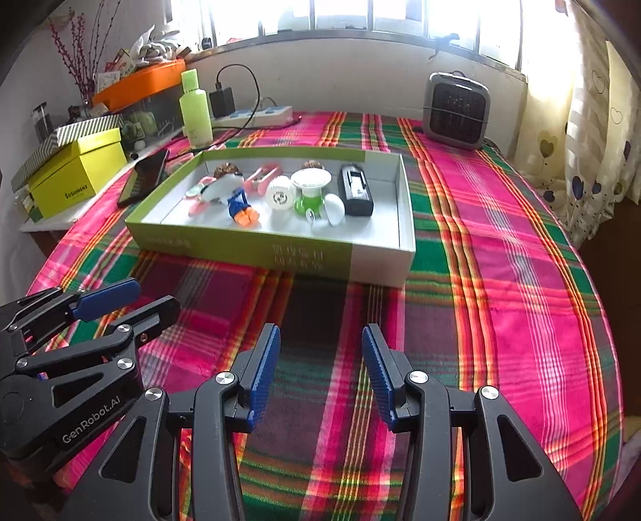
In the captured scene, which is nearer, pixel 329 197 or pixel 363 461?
pixel 363 461

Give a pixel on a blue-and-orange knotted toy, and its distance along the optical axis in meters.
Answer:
(240, 209), 0.200 meters

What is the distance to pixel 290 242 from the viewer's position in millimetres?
150

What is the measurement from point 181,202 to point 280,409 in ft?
0.792

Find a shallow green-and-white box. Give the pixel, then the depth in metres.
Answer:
(264, 251), 0.161 metres

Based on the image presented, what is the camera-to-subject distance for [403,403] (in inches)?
2.73

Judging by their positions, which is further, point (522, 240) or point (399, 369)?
point (522, 240)

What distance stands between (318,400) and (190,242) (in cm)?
14.3

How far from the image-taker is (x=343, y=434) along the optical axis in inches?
4.10

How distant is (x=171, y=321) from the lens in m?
0.130

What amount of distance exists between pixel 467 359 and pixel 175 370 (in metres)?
0.181

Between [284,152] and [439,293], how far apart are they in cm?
21.1

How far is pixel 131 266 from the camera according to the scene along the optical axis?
0.187m

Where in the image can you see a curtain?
(592, 132)

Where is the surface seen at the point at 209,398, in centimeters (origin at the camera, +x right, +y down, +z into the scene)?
(-3.5, 4.1, 6.6)

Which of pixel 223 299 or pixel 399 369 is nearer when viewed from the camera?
pixel 399 369

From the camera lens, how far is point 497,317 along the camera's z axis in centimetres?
13.9

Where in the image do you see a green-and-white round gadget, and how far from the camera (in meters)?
(310, 188), 0.192 meters

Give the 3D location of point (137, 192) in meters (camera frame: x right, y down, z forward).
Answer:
(-0.259, -0.110, 0.270)

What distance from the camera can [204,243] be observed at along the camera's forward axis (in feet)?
0.550

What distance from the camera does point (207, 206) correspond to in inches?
9.21
